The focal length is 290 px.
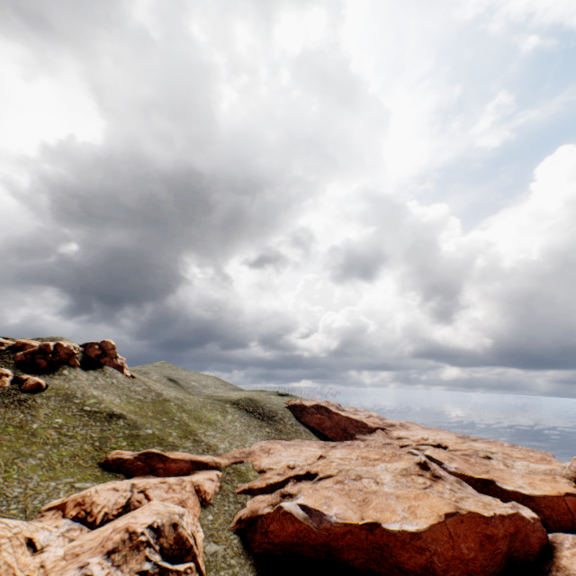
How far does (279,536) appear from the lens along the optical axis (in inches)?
1342

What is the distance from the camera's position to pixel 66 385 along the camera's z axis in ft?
194

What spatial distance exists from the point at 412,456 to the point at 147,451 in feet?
164

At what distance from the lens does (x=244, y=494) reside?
142 ft

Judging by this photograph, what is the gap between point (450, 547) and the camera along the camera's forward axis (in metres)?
33.0

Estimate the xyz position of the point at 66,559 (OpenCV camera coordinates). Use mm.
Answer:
(-19884, 24320, 25812)

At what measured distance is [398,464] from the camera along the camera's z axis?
55344 millimetres

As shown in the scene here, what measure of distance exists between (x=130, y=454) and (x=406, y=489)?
4220 cm

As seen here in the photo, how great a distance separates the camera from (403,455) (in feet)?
194

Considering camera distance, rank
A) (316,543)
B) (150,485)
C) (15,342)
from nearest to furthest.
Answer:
1. (316,543)
2. (150,485)
3. (15,342)

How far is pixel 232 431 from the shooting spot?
6431 cm

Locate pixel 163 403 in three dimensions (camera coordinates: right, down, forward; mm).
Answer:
(-29377, 27256, 67875)

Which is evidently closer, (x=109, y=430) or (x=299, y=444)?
(x=109, y=430)

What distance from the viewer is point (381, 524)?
33.2 metres

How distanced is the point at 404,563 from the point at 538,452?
234 feet

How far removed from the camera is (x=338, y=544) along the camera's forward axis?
1323 inches

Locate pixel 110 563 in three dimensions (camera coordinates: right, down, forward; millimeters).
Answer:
(-14774, 22928, 23938)

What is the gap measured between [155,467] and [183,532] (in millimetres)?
18006

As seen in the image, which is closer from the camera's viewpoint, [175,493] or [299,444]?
[175,493]

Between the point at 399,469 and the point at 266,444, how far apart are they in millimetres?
25989

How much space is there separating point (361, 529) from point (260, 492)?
1662cm

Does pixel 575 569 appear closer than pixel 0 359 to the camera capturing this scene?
Yes

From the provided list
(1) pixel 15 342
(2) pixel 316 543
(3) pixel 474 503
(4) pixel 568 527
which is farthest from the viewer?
(1) pixel 15 342
